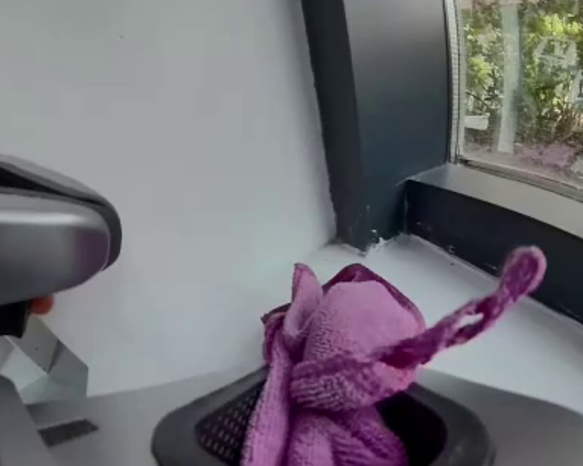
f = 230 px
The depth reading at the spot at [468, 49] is 14 cm.
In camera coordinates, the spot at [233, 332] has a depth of 15 cm.
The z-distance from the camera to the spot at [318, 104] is 16 cm.
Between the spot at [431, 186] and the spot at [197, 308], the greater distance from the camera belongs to the spot at [197, 308].
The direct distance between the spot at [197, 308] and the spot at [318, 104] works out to 18 cm.
